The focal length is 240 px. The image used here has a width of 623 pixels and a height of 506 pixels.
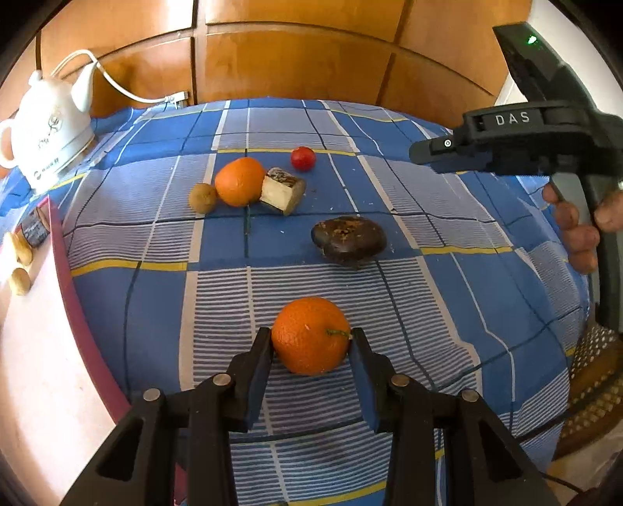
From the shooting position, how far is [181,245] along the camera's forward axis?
156 millimetres

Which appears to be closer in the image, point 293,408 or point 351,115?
point 293,408

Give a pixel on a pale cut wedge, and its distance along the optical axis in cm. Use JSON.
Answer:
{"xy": [282, 191], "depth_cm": 16.7}

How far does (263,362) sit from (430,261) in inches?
6.26

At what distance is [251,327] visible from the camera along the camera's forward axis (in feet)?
0.431

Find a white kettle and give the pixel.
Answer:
[46, 129]

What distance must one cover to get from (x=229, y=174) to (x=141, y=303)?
11.0 centimetres

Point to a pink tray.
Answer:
[58, 241]

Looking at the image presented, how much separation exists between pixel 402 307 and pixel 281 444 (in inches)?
4.56

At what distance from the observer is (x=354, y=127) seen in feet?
1.055

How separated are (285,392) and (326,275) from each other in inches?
3.20

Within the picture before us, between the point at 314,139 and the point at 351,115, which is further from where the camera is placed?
the point at 351,115

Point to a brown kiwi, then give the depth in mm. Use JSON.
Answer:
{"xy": [203, 197], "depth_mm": 165}

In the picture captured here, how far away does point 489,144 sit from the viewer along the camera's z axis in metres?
0.090

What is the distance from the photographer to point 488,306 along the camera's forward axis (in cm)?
16.5

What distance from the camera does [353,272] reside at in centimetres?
16.6

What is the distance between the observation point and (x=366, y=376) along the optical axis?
0.081 meters

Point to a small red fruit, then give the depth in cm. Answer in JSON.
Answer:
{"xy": [303, 158], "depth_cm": 21.9}

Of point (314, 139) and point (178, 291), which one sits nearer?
point (178, 291)

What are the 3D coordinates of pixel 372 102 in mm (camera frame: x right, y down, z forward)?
(143, -377, 425)

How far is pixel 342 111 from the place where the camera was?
1.170 feet

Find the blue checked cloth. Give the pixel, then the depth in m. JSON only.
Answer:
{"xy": [409, 311], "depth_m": 0.154}

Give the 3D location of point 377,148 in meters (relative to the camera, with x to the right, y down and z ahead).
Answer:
(0.094, -0.170, 0.290)
